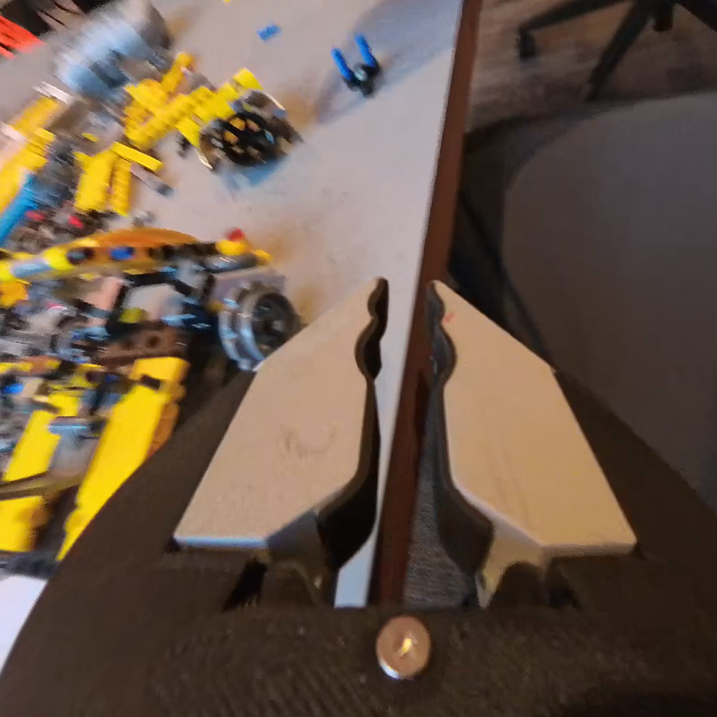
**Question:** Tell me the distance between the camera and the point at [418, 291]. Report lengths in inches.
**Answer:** 7.7

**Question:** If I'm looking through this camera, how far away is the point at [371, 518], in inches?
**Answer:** 3.2

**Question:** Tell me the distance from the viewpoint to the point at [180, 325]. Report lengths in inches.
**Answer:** 8.0

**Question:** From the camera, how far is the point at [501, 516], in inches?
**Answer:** 2.6

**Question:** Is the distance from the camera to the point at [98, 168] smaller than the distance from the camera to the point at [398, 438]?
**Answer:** no

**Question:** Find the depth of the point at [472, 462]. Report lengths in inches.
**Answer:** 3.0

